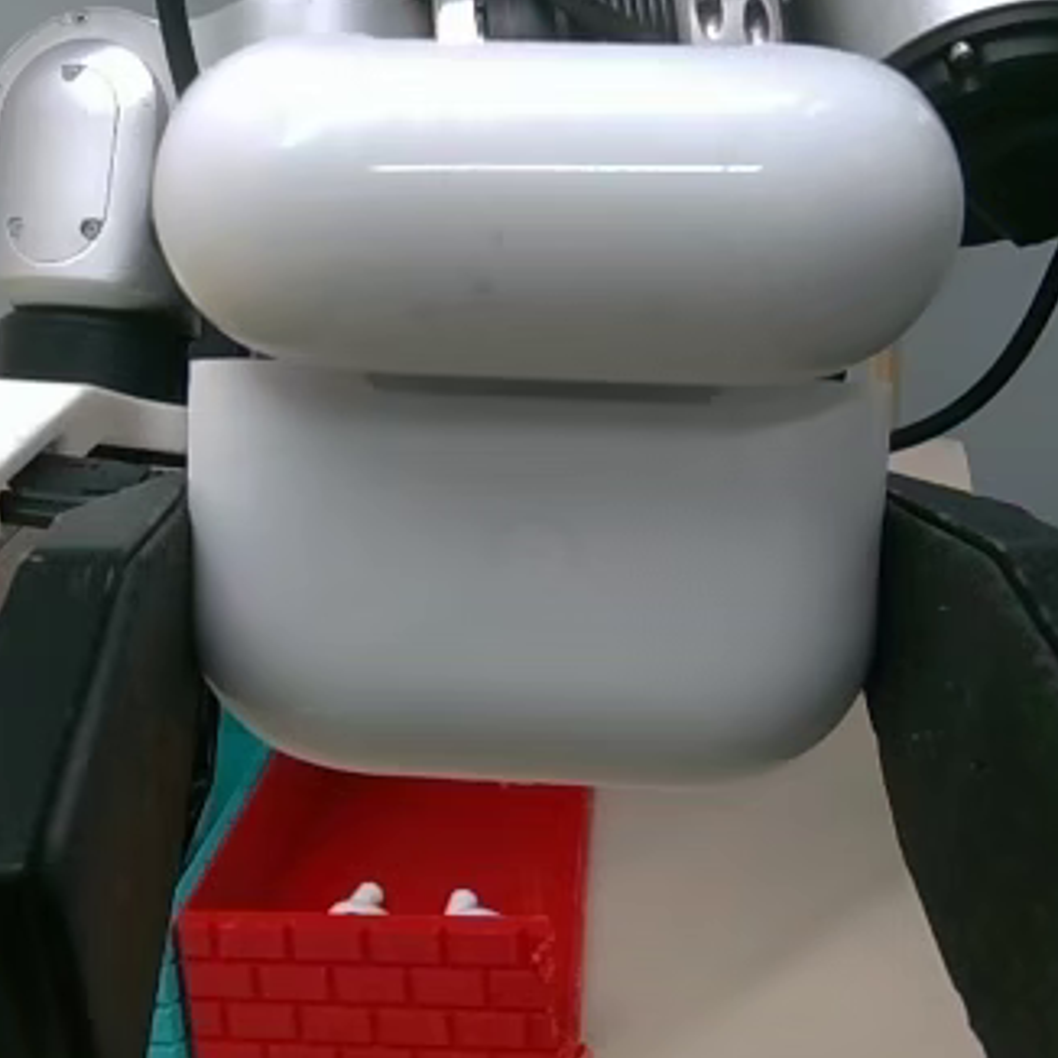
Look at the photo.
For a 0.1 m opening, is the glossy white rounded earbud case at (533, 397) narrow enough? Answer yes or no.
yes
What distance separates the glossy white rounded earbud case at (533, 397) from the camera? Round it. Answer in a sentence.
In camera coordinates, the glossy white rounded earbud case at (533, 397) has a depth of 9 cm.
